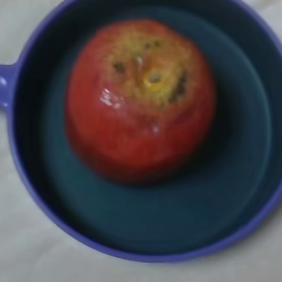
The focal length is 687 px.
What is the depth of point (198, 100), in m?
0.302
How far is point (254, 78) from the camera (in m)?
0.359
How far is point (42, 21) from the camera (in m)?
0.339
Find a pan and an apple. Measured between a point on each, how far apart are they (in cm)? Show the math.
Pan: at (249, 190), depth: about 35.2 cm
Apple: at (140, 101), depth: about 29.5 cm
Gap across the image: about 7.2 cm
Depth gap = 35.2 - 29.5 = 5.7 cm
Straight-line distance = sqrt(gap across the image^2 + depth gap^2) = sqrt(7.2^2 + 5.7^2) = 9.2 cm
